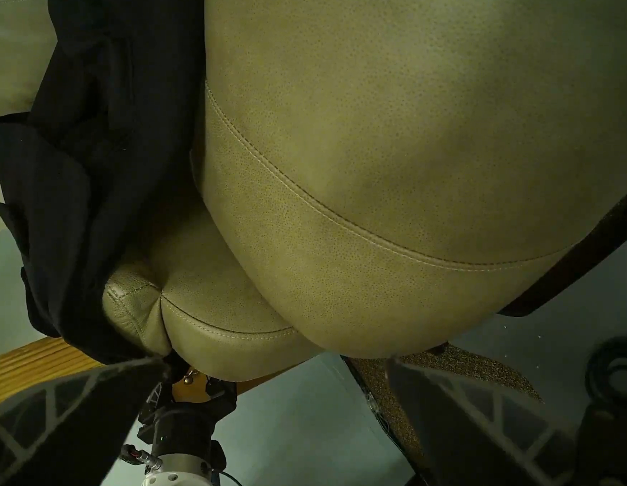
At what distance from the camera does the jacket at column 93, row 120 appear? Roughly is fine. Tell me briefly. Estimated at 0.33 meters.
What distance is the spot at column 278, row 79 from the camera at? Roughly is fine. Tell me briefly. Estimated at 0.18 meters.
Measure how far the jacket at column 93, row 120 and the spot at column 278, row 79 are from each other. Roughly is fine. Tell me briefly. I get 0.25 meters.
The spot at column 48, row 245 — depth? Roughly is fine. Tell me briefly. It's 0.28 meters away.
How far does the spot at column 334, row 302 lie from the point of view of this shot? Roughly is fine. Tell me briefly. Its depth is about 0.26 meters.
